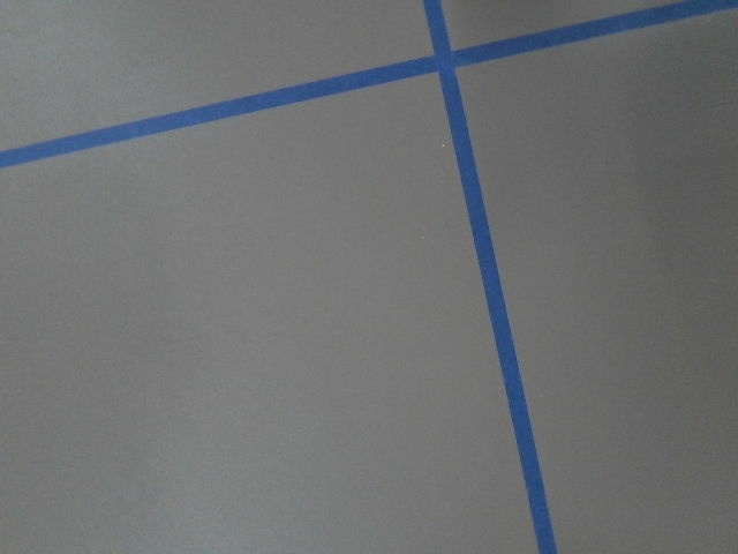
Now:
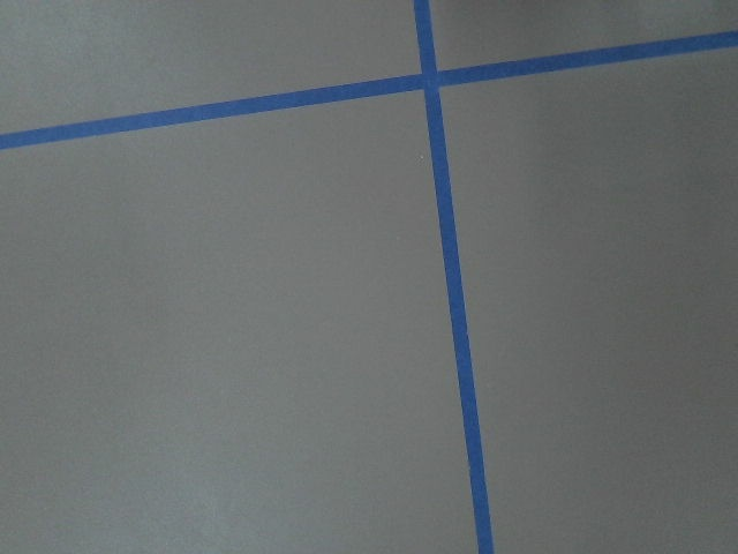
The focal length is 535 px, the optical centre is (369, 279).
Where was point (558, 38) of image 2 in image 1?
[582, 4]
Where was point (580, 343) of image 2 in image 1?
[640, 340]
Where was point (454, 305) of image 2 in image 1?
[493, 308]
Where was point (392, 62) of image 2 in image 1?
[401, 45]
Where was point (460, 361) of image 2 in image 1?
[506, 372]
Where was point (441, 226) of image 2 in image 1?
[470, 221]
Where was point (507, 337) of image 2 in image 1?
[557, 340]
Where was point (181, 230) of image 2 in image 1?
[179, 248]
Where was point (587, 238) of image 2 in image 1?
[636, 220]
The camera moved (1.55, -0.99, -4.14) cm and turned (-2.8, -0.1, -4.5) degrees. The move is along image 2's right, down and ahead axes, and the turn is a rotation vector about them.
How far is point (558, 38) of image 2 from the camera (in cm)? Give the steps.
Match in image 1: (582, 4)
Lens distortion: small
With the camera's turn undone = (582, 4) rotated by (2.8, 0.1, 4.5) degrees = (611, -12)
Parallax in x = 611 - 558 = 53 px
Pixels from centre = 611 - 369 = 242 px
Depth = (focal length · move right - pixels from centre · move ahead) / parallax = (535 · 1.55 - 242 · (-4.14)) / 53 = (829.25 - (-1001.88)) / 53 = 1831.13 / 53 = 34.5 cm
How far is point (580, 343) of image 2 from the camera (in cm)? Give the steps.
Match in image 1: (640, 340)
Lens distortion: small
With the camera's turn undone = (640, 340) rotated by (2.8, 0.1, 4.5) degrees = (635, 335)
Parallax in x = 635 - 580 = 55 px
Pixels from centre = 635 - 369 = 266 px
Depth = (focal length · move right - pixels from centre · move ahead) / parallax = (535 · 1.55 - 266 · (-4.14)) / 55 = (829.25 - (-1101.24)) / 55 = 1930.49 / 55 = 35.1 cm
